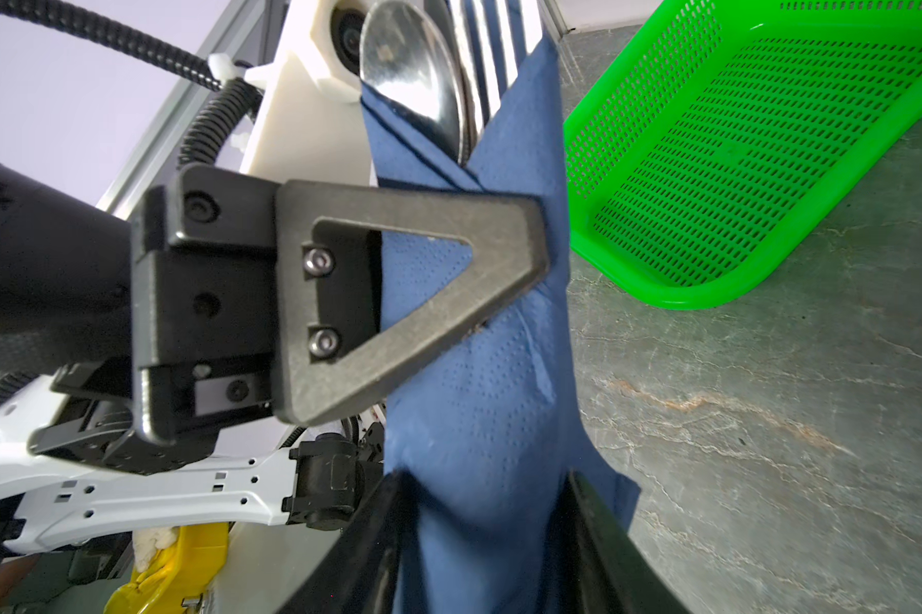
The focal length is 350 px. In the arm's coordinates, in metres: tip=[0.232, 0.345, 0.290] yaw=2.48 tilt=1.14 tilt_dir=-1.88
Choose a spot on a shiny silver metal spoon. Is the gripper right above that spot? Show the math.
Shiny silver metal spoon: at (410, 73)
Where the gripper would land: (682, 511)
Gap right in the picture ≈ 0.024 m, after correcting for the viewing angle (in raw pixels, the point is left of the landing spot)
Gap up in the picture ≈ 0.082 m
Picture right, in the arm's axes = (cos(yaw), sin(yaw)) = (cos(2.48), sin(2.48)) = (-0.789, 0.614)
Picture up, in the arm's axes = (-sin(yaw), cos(yaw)) = (-0.614, -0.789)
Move = gap right × picture right + gap up × picture up = 0.024 × (-0.789, 0.614) + 0.082 × (-0.614, -0.789) = (-0.069, -0.050) m
Target = tip + move = (0.232, 0.345) + (-0.069, -0.050) = (0.163, 0.295) m
Length of the move = √((-0.069)² + (-0.050)²) = 0.085 m
Lined up (within 0.02 m)? 0.085 ≥ 0.02, so no
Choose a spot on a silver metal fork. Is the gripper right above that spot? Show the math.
Silver metal fork: at (487, 47)
Where the gripper would land: (682, 511)
Gap right in the picture ≈ 0.043 m, after correcting for the viewing angle (in raw pixels, the point is left of the landing spot)
Gap up in the picture ≈ 0.075 m
Picture right, in the arm's axes = (cos(yaw), sin(yaw)) = (cos(2.48), sin(2.48)) = (-0.789, 0.614)
Picture up, in the arm's axes = (-sin(yaw), cos(yaw)) = (-0.614, -0.789)
Move = gap right × picture right + gap up × picture up = 0.043 × (-0.789, 0.614) + 0.075 × (-0.614, -0.789) = (-0.080, -0.033) m
Target = tip + move = (0.232, 0.345) + (-0.080, -0.033) = (0.152, 0.312) m
Length of the move = √((-0.080)² + (-0.033)²) = 0.087 m
Lined up (within 0.02 m)? 0.087 ≥ 0.02, so no
